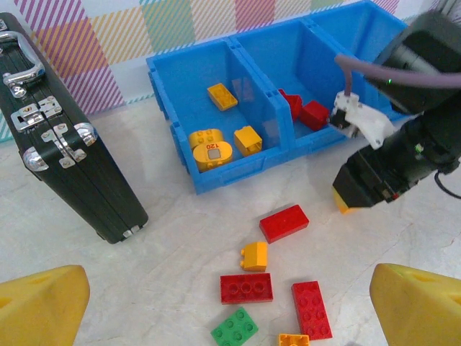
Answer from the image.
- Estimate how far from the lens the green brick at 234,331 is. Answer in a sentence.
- The camera sees the green brick at 234,331 at a depth of 12.9 inches.
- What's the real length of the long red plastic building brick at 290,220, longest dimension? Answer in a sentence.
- From one end to the other, the long red plastic building brick at 290,220 is roughly 2.6 inches.
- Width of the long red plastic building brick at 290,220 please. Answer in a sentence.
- For the long red plastic building brick at 290,220, the width is 1.3 inches.
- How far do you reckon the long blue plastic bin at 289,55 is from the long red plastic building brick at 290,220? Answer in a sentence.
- As the crow flies, the long blue plastic bin at 289,55 to the long red plastic building brick at 290,220 is 13.7 inches.
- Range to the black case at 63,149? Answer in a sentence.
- The estimated depth of the black case at 63,149 from the camera is 9.6 inches.
